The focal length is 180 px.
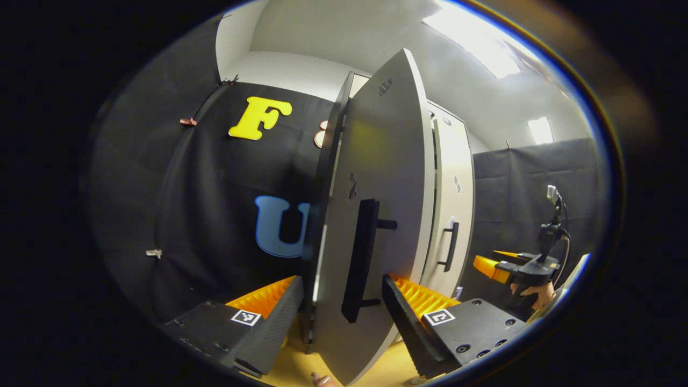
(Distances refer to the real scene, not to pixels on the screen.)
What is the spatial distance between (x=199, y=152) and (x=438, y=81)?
2.17m

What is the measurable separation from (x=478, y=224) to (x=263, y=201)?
4.678 ft

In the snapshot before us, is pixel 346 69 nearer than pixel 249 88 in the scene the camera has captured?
No

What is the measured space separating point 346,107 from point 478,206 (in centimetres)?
125.8

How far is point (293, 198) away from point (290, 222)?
0.13 meters

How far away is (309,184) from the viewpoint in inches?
32.78

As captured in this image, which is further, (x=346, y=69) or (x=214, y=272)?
(x=346, y=69)

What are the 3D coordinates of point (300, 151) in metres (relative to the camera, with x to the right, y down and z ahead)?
(-0.214, -0.257, 0.830)

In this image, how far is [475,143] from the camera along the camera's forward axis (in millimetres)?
1808

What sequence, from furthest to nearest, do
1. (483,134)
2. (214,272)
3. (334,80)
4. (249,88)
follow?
(483,134), (334,80), (249,88), (214,272)

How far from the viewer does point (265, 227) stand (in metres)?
0.71

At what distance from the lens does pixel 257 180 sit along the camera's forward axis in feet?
2.36

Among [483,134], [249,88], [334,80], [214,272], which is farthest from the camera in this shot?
[483,134]

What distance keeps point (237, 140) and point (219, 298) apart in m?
0.91

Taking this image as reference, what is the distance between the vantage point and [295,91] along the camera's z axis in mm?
860

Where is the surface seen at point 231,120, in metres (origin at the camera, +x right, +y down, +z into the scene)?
(-0.569, -0.435, 0.664)

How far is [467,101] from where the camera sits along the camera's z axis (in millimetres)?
1279

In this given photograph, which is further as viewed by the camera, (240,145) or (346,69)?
(346,69)

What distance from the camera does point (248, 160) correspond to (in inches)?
27.71

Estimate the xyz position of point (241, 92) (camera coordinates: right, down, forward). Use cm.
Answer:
(-58.7, -67.5, 69.1)

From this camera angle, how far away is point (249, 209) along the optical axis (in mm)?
690

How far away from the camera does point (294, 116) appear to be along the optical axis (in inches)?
32.87

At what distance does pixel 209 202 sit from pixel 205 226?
0.13 metres
